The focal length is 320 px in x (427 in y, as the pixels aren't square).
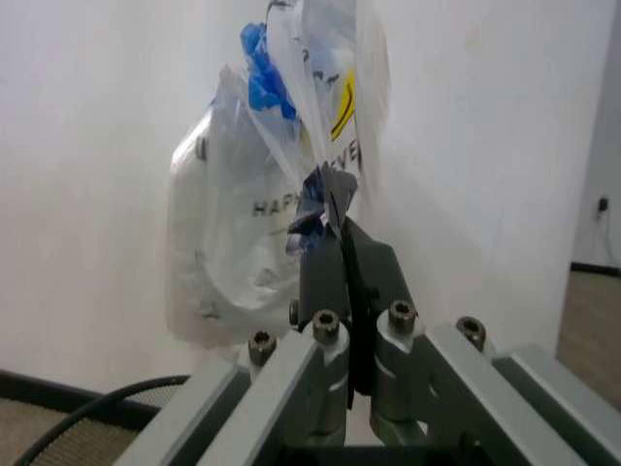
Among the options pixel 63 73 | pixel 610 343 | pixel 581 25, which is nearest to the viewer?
pixel 581 25

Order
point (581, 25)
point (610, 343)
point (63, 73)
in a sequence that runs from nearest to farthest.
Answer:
1. point (581, 25)
2. point (63, 73)
3. point (610, 343)

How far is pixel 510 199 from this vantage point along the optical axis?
51.6cm

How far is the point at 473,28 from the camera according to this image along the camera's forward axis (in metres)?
0.495

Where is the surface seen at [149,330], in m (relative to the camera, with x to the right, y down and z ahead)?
(-0.326, 0.146, 0.650)

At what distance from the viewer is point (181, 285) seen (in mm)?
562

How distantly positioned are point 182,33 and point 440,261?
1.817 ft

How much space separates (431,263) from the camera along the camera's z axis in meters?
0.547

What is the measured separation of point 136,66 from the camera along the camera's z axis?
23.27 inches

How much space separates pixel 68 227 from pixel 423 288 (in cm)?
72.0

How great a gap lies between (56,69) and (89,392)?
516 millimetres

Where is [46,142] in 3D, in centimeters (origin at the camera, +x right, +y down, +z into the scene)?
(-53.8, -14.7, 64.1)

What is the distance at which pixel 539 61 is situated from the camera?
1.597ft

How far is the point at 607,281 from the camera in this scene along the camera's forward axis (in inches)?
90.39

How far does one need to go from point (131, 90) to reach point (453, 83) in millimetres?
583

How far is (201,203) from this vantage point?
1.804 ft

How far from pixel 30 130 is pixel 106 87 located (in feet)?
0.632

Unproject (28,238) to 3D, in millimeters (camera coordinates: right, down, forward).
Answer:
(-604, 2, 675)

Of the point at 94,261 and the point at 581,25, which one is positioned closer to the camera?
the point at 581,25

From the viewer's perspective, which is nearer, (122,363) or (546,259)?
(546,259)

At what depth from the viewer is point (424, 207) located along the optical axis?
53.9 cm

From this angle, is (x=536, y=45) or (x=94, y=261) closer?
(x=536, y=45)

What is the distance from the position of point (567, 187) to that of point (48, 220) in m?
0.986
